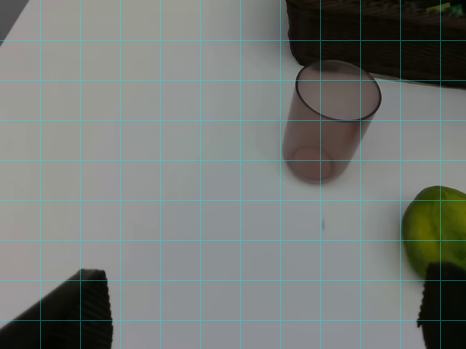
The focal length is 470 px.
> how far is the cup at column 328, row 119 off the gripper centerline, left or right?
For the cup at column 328, row 119: 5.3 centimeters right.
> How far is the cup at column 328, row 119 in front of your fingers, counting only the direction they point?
23.4 centimeters more.
